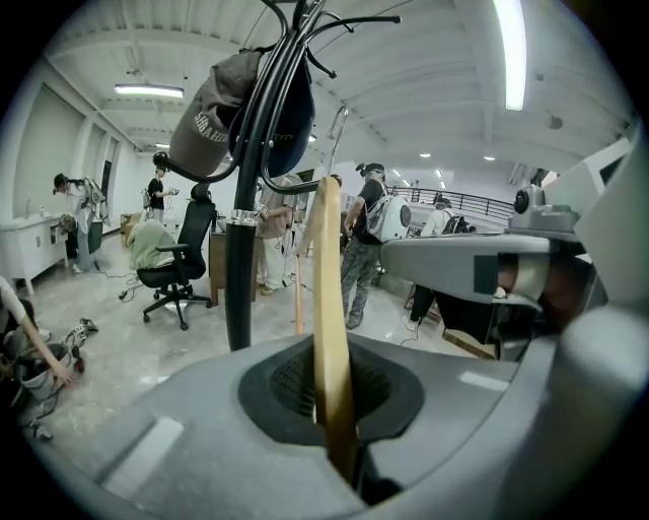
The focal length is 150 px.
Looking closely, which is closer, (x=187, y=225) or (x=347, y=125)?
(x=187, y=225)

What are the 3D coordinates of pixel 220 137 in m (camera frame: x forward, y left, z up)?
(0.188, 0.175, 0.204)

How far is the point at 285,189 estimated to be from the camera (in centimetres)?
20.7

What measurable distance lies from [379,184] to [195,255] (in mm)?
1728

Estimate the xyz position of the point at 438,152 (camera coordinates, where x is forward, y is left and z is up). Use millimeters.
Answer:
(2349, -2350, 2180)

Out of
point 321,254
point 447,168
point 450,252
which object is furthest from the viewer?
point 447,168

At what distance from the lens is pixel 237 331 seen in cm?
26.6

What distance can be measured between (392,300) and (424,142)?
121.16 inches

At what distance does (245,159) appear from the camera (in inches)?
7.68

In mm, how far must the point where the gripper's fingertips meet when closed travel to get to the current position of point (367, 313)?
2088

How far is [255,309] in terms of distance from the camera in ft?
4.999

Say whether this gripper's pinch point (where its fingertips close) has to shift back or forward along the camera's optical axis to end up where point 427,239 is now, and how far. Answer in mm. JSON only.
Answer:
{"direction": "back", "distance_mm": 30}

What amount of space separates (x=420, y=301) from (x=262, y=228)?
2.119 m

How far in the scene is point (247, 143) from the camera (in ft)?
0.618

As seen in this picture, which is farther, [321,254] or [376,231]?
[376,231]

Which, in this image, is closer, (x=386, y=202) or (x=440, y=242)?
(x=440, y=242)

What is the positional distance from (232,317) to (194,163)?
301 millimetres

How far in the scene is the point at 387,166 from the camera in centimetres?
353.5

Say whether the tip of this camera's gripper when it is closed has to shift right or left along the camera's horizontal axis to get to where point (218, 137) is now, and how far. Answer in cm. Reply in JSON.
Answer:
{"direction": "left", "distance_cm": 18.6}

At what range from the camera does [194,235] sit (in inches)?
43.64

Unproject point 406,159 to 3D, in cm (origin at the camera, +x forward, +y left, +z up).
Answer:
(308.4, -197.6, 239.1)

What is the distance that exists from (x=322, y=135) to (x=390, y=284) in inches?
140.61

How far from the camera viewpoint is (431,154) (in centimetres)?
251.8

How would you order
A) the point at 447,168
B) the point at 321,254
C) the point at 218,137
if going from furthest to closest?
the point at 447,168 > the point at 218,137 > the point at 321,254

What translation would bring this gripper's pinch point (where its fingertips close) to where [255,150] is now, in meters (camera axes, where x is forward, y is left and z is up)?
(0.084, 0.114, 0.218)

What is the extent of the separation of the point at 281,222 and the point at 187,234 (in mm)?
965

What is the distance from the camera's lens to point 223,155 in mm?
235
